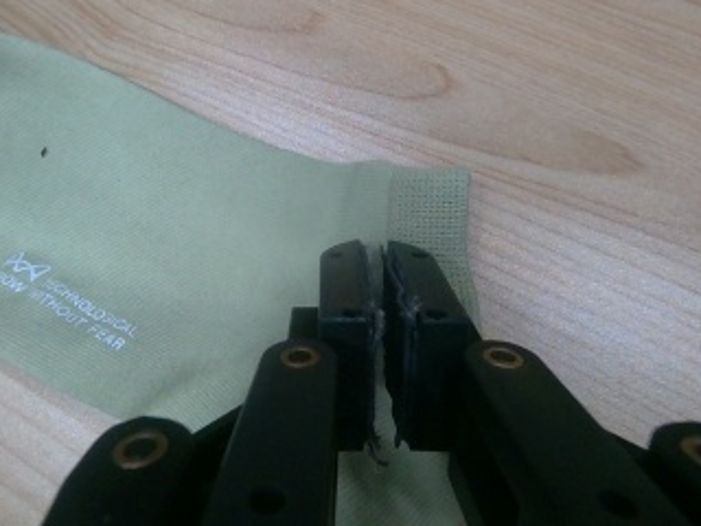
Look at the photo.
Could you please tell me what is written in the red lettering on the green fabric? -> The lettering on the green fabric is white, not red, and only part of it, such as "WITHOUT FEAR", is easy to read.
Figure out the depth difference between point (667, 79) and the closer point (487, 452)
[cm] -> Around 6.1 centimetres.
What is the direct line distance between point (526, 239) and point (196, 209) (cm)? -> Around 8.4 centimetres.
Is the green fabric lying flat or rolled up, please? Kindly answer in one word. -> Flat
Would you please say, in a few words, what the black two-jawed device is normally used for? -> Gripping and picking things up
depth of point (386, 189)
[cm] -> Around 10.5 centimetres.
